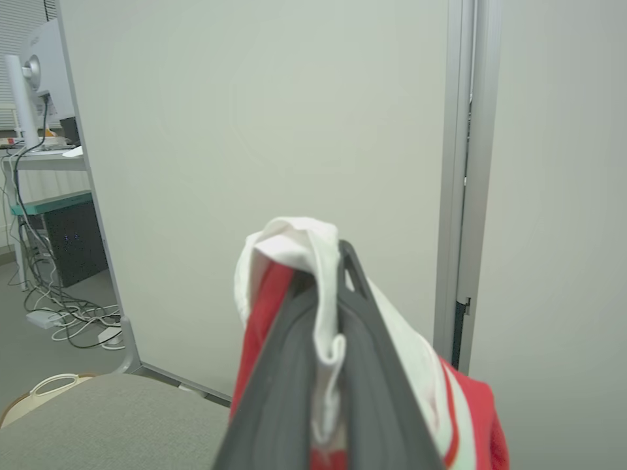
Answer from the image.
Estimate the camera's range to the spot at (164,213). In inches, please. Format: JSON Answer: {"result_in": 34.8}
Please tell me the depth of the spot at (573,237) as seen from the camera. In inches, please. Format: JSON Answer: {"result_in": 18.0}
Depth of the spot at (379,207) from the viewer? In inches, please. Format: JSON Answer: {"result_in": 23.4}
